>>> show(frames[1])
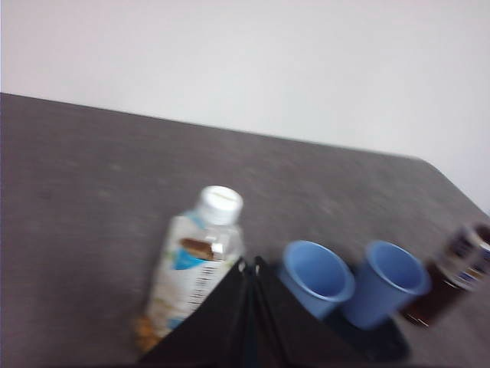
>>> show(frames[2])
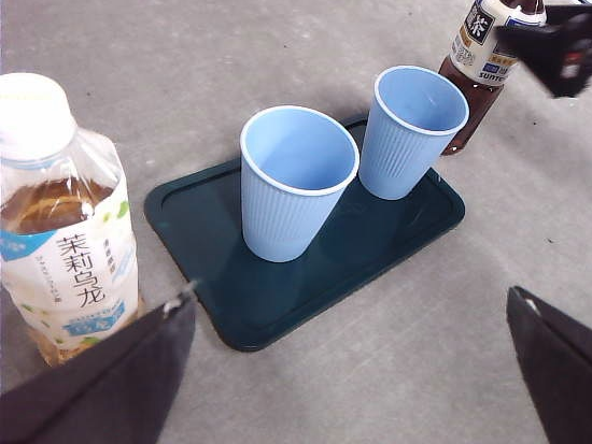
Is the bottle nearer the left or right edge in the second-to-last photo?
right
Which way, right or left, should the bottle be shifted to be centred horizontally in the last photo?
left
